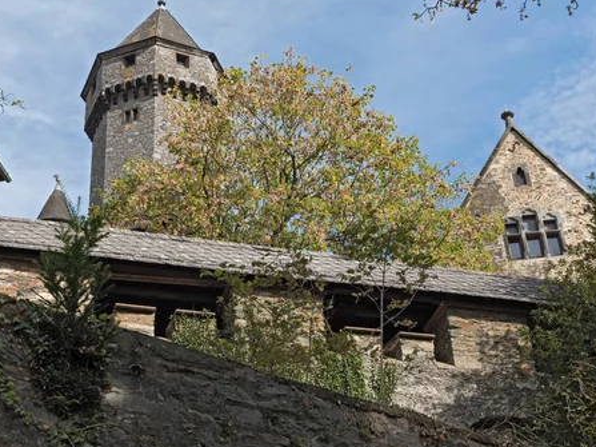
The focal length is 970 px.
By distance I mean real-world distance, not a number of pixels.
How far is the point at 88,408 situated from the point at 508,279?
31.8ft

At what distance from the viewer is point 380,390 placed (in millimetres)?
8991

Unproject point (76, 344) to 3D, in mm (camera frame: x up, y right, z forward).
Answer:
(-665, -1213, 5317)

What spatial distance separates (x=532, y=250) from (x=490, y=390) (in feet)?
51.1

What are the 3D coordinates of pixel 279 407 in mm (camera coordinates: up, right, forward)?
(-1135, -115, 5982)

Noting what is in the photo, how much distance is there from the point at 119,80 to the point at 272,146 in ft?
51.9

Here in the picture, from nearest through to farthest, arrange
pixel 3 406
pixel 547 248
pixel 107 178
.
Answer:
pixel 3 406 < pixel 547 248 < pixel 107 178

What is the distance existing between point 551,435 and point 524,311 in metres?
2.97

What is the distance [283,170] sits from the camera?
22.9 metres

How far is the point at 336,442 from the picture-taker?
6.07 metres

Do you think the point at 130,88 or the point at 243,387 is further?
the point at 130,88

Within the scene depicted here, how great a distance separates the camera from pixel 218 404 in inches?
226

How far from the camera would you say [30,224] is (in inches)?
490

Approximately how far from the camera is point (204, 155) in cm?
2305

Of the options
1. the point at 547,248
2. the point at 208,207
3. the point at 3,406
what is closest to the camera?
the point at 3,406

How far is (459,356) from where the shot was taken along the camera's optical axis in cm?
1226

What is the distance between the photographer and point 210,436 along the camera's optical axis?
18.2ft

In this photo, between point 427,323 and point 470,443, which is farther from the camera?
point 427,323

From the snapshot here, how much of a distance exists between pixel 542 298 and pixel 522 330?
0.66 m

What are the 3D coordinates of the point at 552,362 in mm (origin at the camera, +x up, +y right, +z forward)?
(-1760, 3232, 12261)

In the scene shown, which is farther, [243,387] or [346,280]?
[346,280]

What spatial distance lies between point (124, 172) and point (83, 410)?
93.2ft

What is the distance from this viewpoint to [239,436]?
223 inches
